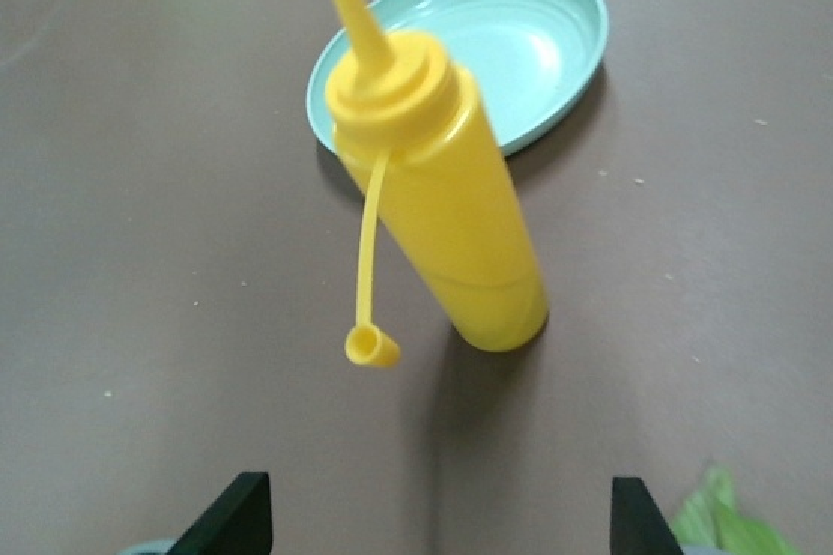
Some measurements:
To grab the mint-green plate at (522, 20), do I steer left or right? Right
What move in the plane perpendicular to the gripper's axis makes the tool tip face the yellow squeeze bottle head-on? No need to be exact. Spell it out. Eight millimetres to the left and ninety-seven millimetres up
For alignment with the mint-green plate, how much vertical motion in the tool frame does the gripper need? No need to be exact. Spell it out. Two hundred six millimetres up
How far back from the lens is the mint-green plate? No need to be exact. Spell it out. Three hundred ninety-four millimetres
